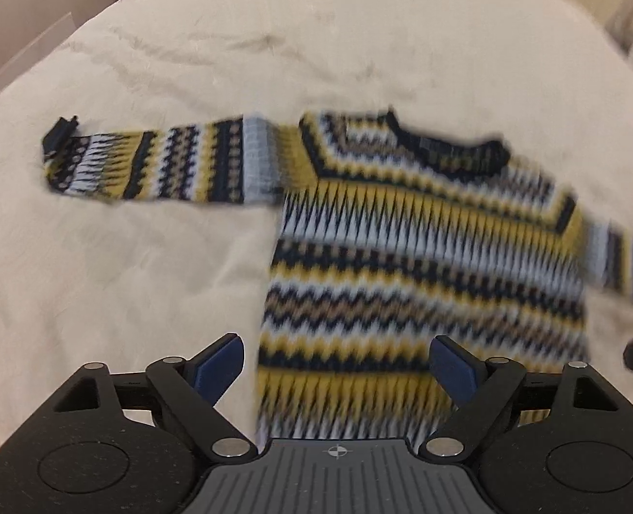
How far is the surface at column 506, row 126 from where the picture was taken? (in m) 0.488 meters
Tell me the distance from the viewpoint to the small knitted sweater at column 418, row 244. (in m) 0.360 meters
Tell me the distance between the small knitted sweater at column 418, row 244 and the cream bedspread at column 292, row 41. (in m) 0.423 meters
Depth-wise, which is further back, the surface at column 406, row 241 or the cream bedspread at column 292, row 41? the cream bedspread at column 292, row 41
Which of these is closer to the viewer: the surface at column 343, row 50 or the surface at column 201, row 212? the surface at column 201, row 212
